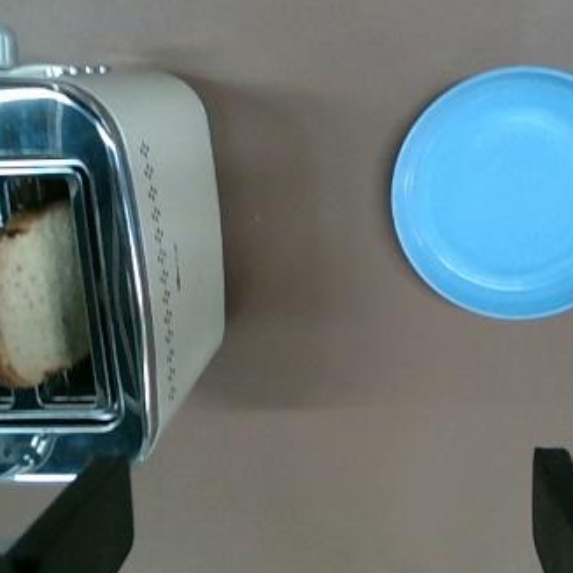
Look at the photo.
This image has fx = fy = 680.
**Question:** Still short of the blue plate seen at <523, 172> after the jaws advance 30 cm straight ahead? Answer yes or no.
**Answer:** yes

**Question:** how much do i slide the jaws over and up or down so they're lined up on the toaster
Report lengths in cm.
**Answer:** 18.5 cm left, 8.2 cm up

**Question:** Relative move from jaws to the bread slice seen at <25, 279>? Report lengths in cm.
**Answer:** 18.3 cm left, 0.5 cm up, 20.6 cm forward

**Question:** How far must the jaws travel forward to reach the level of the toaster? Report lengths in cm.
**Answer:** 21.0 cm

